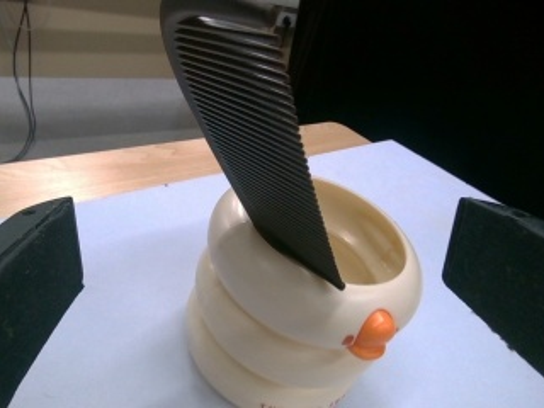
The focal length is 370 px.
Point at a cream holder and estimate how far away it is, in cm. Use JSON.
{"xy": [289, 335], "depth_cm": 15.0}
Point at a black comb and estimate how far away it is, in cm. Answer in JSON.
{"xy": [221, 39], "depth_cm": 7.8}
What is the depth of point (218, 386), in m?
0.192
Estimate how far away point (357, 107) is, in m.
1.342
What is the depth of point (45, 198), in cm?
31.5
